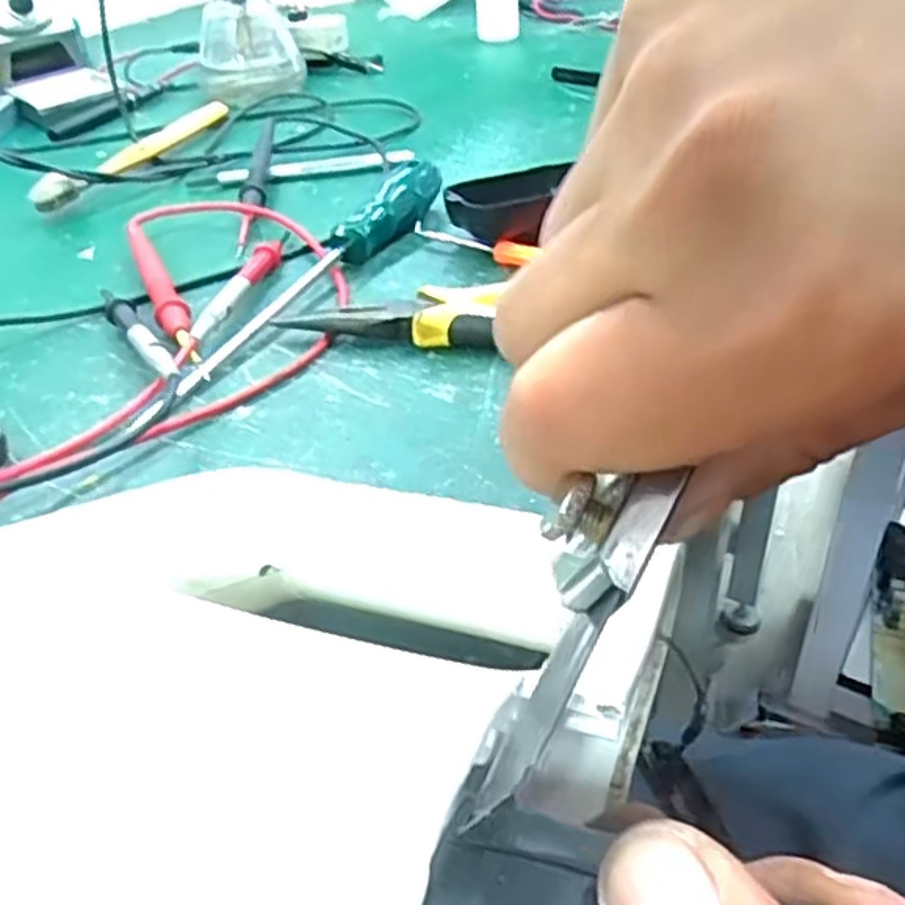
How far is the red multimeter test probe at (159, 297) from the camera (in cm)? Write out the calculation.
Edge pixels: (127, 224), (196, 361)
Actual size parallel to the image plane: about 7.0 cm
Size in pixels = sqrt((196 - 127)^2 + (361 - 224)^2) = 153 px
Focal length: about 880 px
Distance = focal length * actual size / size in pixels = 880 * 7.0 / 153 = 40.3 cm
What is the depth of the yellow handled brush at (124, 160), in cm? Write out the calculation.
Edge pixels: (31, 201), (223, 104)
Actual size parallel to the image plane: about 13.7 cm
Size in pixels = sqrt((223 - 31)^2 + (201 - 104)^2) = 215 px
Distance = focal length * actual size / size in pixels = 880 * 13.7 / 215 = 56.1 cm
